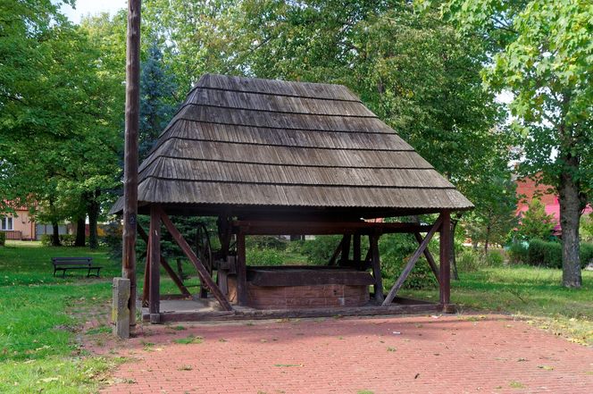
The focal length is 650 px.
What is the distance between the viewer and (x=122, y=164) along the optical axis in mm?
23797

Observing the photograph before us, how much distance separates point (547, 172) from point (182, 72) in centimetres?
2156

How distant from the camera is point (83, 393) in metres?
6.65

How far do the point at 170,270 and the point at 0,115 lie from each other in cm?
1388

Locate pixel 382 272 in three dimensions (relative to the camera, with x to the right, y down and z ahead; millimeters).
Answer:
(2765, 2407, 20703)

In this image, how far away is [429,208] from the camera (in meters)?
13.2

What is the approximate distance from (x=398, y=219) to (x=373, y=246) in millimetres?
9128

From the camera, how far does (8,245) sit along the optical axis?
1913 inches

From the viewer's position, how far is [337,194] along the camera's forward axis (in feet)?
41.3

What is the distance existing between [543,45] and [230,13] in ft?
88.6

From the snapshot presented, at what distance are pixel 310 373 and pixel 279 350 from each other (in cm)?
142

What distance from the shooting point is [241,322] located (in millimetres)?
11969

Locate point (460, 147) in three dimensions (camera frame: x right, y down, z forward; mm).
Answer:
(5564, -1668, 21906)

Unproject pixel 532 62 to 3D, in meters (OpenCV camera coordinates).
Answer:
(4.41, -2.52, 12.04)

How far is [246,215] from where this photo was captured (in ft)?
49.2

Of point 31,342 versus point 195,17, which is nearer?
point 31,342

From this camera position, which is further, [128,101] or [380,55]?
[380,55]

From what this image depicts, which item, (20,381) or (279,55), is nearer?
(20,381)

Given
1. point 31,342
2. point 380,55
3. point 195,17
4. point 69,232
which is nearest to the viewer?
point 31,342

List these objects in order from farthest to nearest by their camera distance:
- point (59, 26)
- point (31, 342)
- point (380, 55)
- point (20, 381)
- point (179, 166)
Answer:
1. point (59, 26)
2. point (380, 55)
3. point (179, 166)
4. point (31, 342)
5. point (20, 381)

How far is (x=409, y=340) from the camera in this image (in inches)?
410

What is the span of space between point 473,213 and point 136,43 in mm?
22856

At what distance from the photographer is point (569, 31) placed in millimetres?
10758
